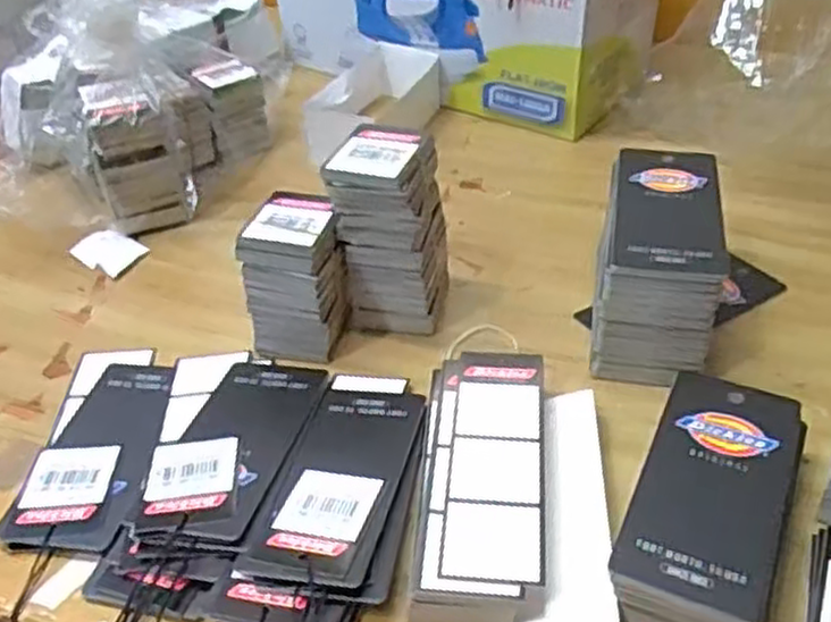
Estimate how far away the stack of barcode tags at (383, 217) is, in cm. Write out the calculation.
Opposite edges: (373, 124), (400, 334)
Actual size ≈ 10.6 cm
Size in pixels = sqrt((400 - 373)^2 + (334 - 124)^2) = 212 px
Focal length ≈ 830 px
Depth = focal length * actual size / size in pixels = 830 * 10.6 / 212 = 41.5 cm
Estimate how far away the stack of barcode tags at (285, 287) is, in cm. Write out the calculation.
Opposite edges: (280, 190), (315, 362)
Actual size ≈ 8.7 cm
Size in pixels = sqrt((315 - 280)^2 + (362 - 190)^2) = 176 px
Depth = focal length * actual size / size in pixels = 830 * 8.7 / 176 = 41.0 cm
